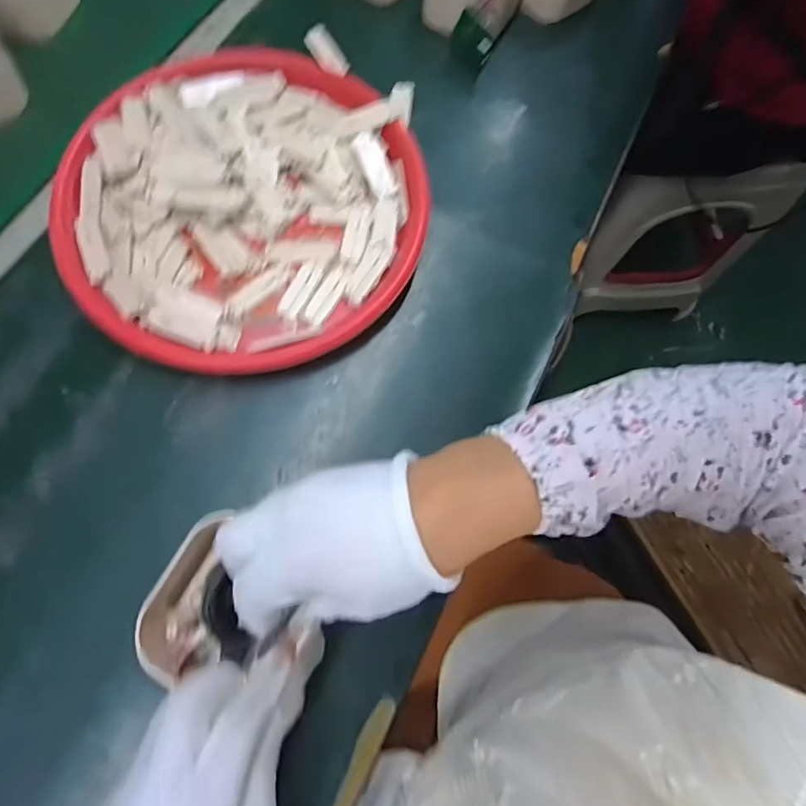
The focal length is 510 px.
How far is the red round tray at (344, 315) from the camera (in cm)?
42.4
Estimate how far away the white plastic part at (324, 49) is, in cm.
50.3
